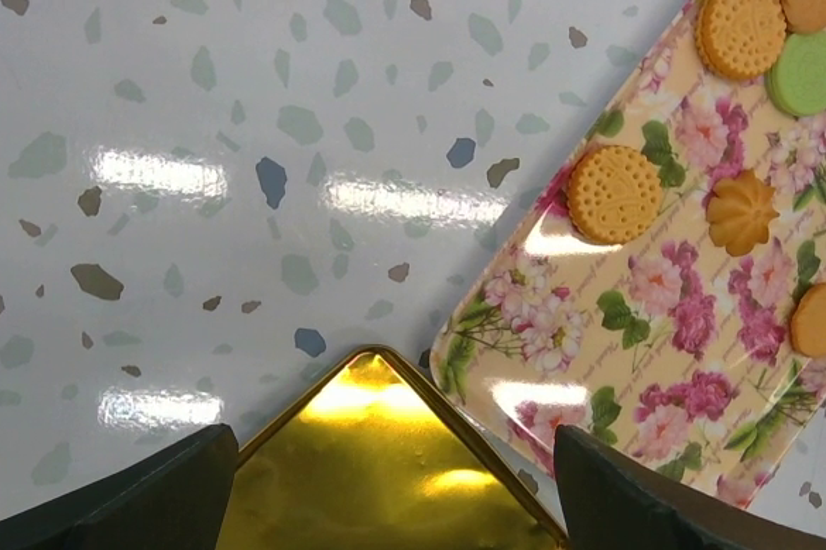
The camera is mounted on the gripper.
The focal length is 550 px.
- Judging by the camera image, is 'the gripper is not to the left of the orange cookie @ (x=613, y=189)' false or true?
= false
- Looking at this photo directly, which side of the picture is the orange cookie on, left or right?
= right
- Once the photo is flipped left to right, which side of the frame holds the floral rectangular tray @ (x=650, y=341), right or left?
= left
